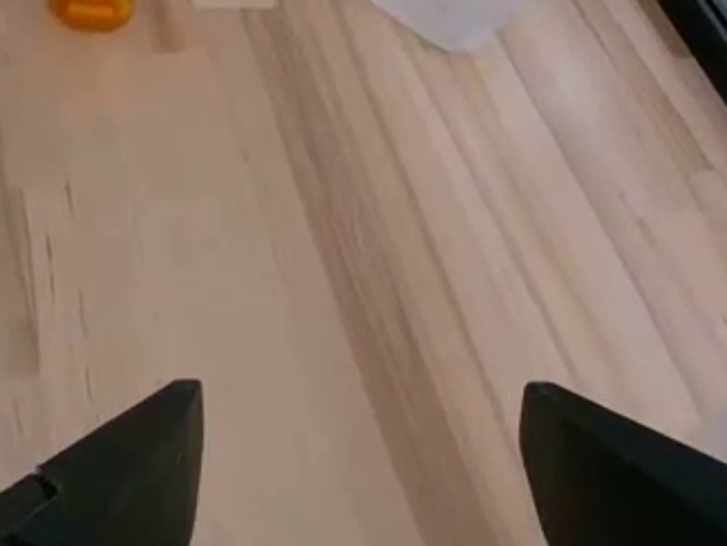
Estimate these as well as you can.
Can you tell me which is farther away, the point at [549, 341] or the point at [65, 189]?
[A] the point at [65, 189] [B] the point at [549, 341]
B
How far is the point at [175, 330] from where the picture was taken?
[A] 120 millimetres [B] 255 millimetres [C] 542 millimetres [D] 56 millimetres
B
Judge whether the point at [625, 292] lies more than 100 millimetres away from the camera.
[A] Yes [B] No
A
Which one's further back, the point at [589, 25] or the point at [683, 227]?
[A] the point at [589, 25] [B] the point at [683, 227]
A
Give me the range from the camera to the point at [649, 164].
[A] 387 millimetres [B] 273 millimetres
A
